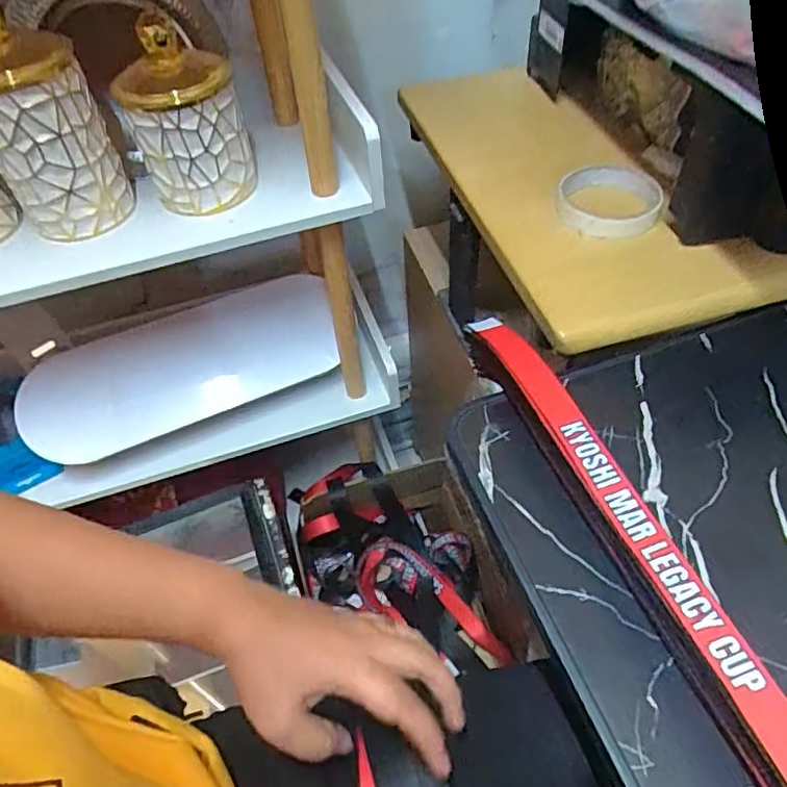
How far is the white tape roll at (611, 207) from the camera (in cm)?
52.6
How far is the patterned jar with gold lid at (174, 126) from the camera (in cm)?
53.5
